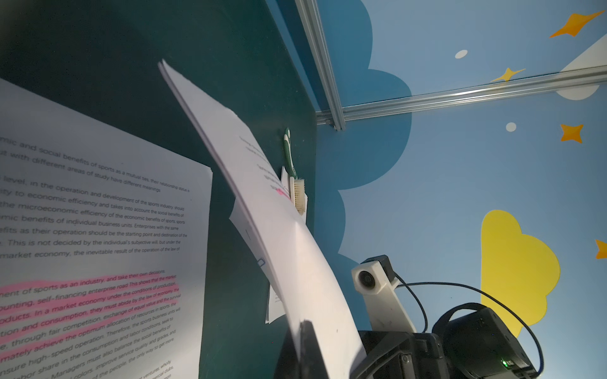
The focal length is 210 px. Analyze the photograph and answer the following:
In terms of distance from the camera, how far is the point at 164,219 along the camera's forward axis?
0.199 m

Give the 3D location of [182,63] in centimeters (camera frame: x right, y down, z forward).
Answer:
(-12.0, -13.7, 21.8)

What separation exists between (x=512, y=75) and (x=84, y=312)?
0.928 m

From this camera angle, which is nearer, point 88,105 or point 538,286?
point 88,105

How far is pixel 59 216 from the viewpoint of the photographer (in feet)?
0.434

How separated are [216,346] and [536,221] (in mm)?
824

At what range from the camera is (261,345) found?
37.5 cm

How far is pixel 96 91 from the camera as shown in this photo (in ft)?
0.494

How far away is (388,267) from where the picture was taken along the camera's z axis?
0.805ft

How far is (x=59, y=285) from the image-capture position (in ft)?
0.431

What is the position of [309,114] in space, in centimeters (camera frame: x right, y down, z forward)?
(3.3, -26.9, 66.6)

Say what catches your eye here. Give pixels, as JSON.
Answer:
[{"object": "pink band", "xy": [82, 302]}]

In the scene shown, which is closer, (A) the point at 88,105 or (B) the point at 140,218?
(A) the point at 88,105

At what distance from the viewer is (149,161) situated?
185 millimetres

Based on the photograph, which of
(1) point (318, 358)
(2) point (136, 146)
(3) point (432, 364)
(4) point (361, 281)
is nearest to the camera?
(1) point (318, 358)

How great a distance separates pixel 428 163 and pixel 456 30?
0.318 metres

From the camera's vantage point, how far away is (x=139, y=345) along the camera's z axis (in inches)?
6.99

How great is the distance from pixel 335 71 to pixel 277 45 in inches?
8.40
